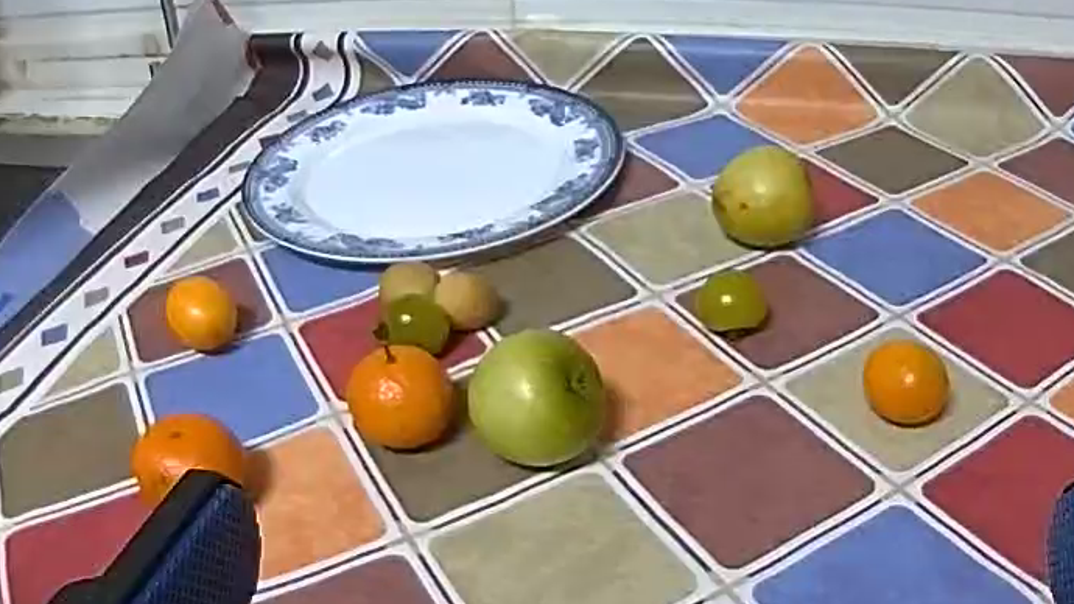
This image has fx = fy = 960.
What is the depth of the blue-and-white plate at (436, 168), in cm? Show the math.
True span ≈ 21.8 cm
Edge pixels: (243, 203), (622, 140)
Apparent span = √((622 - 243)² + (203 - 140)²) = 384 px
Depth = focal length · true span / apparent span = 960 · 21.8 / 384 = 54.5 cm
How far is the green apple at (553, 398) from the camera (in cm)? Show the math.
True span ≈ 4.9 cm
Edge pixels: (467, 398), (606, 398)
Apparent span = 606 - 467 = 139 px
Depth = focal length · true span / apparent span = 960 · 4.9 / 139 = 33.8 cm
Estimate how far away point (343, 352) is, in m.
0.403
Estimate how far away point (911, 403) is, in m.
0.347
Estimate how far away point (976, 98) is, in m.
0.589
